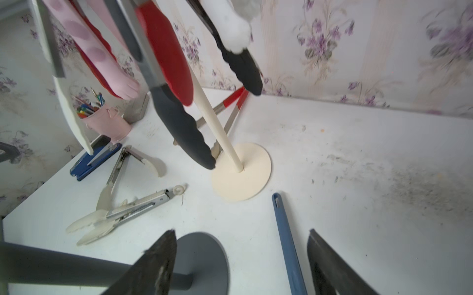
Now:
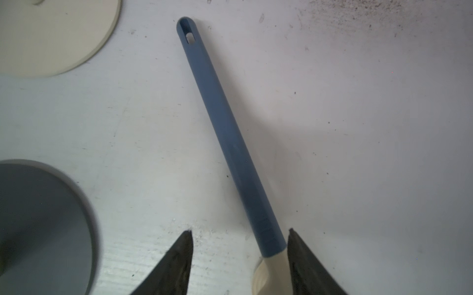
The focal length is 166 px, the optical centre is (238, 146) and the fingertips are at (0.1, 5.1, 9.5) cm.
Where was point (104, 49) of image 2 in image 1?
[257, 195]
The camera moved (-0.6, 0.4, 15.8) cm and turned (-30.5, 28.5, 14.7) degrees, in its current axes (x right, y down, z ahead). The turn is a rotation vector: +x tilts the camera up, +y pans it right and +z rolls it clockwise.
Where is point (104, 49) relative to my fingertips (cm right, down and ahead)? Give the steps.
Same point in image 1: (257, 195)
Lens distortion: small
Without the rotation = (257, 195) rotated by (30.5, -28.5, -14.7) degrees = (171, 108)
Shift in x = 171 - 104 = 67 px
Pixels from centre = 171 - 238 = -67 px
Depth = (focal length · move right - pixels from centre · move ahead) / shift = (166 · (-0.6) - (-67) · 15.8) / 67 = (-99.6 - (-1058.6)) / 67 = 959 / 67 = 14.3 cm
Right of the camera ≈ -11.6 cm
Down from the camera ≈ -7.8 cm
Offset = (right, down, depth) - fingertips = (-11.6, -7.8, 14.3) - (0.1, 5.1, 9.5) = (-11.7, -12.9, 4.8) cm
Would the fingertips close on that exact spot? no
